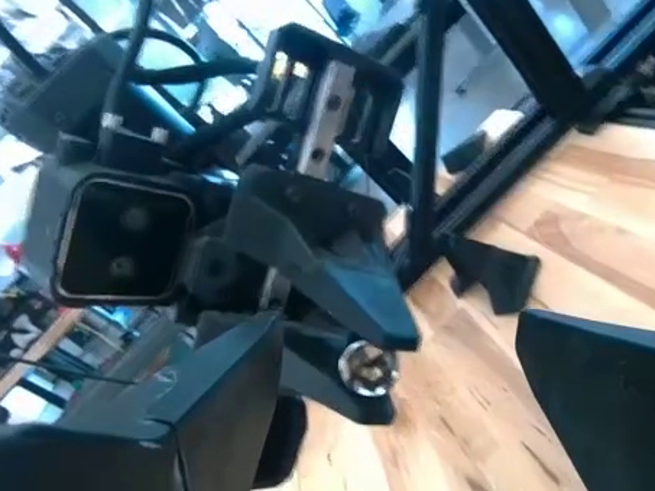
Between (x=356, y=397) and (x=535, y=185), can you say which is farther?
(x=535, y=185)

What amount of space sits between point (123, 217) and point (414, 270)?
37.5 centimetres

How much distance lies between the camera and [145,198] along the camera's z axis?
0.574 ft

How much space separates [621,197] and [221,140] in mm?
326

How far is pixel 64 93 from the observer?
8.13 inches

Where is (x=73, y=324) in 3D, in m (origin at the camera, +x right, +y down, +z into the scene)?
(-1.049, 0.327, 2.017)

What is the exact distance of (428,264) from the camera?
1.654 feet

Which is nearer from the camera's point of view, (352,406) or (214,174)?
(352,406)

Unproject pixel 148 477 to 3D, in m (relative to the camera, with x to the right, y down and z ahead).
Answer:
(-0.020, 0.026, 0.054)

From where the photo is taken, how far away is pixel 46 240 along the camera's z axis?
0.16 metres

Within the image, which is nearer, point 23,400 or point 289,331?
point 289,331

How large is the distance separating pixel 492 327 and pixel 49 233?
1.059 feet

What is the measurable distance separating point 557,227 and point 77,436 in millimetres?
421

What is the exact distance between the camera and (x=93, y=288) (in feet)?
0.56

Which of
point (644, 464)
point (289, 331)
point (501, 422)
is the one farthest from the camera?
point (501, 422)

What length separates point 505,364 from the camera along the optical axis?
342 mm

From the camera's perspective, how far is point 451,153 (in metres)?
0.62

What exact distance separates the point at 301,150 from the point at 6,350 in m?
2.40

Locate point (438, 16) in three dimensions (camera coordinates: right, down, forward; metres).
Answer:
(0.106, -0.218, 0.439)

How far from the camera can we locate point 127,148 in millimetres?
186

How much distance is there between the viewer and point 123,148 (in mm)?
185

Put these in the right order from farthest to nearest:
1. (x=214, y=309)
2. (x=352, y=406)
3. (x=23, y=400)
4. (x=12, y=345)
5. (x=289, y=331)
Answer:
(x=23, y=400)
(x=12, y=345)
(x=214, y=309)
(x=289, y=331)
(x=352, y=406)

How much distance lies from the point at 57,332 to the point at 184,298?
2131mm
